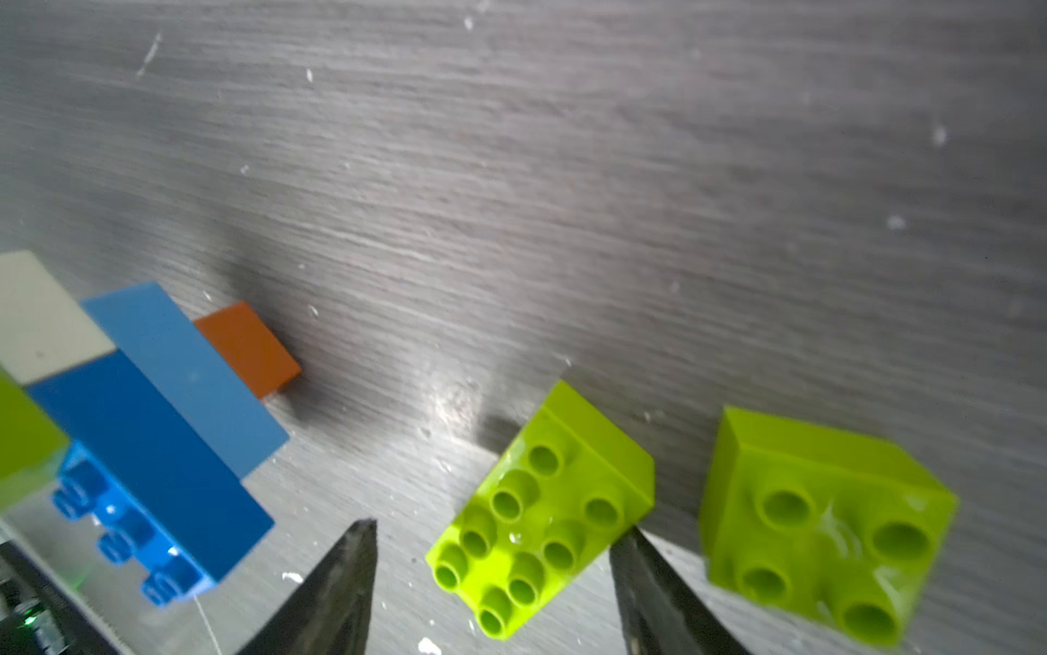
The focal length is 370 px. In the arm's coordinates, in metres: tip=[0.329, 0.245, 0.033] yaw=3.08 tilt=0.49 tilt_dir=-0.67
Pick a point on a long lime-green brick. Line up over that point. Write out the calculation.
Long lime-green brick: at (544, 522)
Where the gripper would land: (529, 542)
Offset right in the picture ≈ 0.005 m
Offset up in the picture ≈ 0.007 m
Picture right, in the arm's axes = (cos(yaw), sin(yaw)) = (cos(3.08), sin(3.08)) = (-0.998, 0.062)
Picture up, in the arm's axes = (-sin(yaw), cos(yaw)) = (-0.062, -0.998)
Move = offset right × picture right + offset up × picture up = 0.005 × (-0.998, 0.062) + 0.007 × (-0.062, -0.998) = (-0.005, -0.007) m
New position = tip + move = (0.329, 0.245) + (-0.005, -0.007) = (0.324, 0.238) m
Distance to move = √((-0.005)² + (-0.007)²) = 0.009 m
Lined up before the move (within 0.02 m)? 0.009 < 0.02, so yes
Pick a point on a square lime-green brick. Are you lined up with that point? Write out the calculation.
Square lime-green brick: at (821, 527)
Where the gripper would land: (529, 542)
Offset right in the picture ≈ 0.059 m
Offset up in the picture ≈ 0.021 m
Picture right, in the arm's axes = (cos(yaw), sin(yaw)) = (cos(3.08), sin(3.08)) = (-0.998, 0.062)
Picture up, in the arm's axes = (-sin(yaw), cos(yaw)) = (-0.062, -0.998)
Move = offset right × picture right + offset up × picture up = 0.059 × (-0.998, 0.062) + 0.021 × (-0.062, -0.998) = (-0.060, -0.017) m
New position = tip + move = (0.329, 0.245) + (-0.060, -0.017) = (0.269, 0.228) m
Distance to move = √((-0.060)² + (-0.017)²) = 0.062 m
Lined up (within 0.02 m)? 0.062 ≥ 0.02, so no
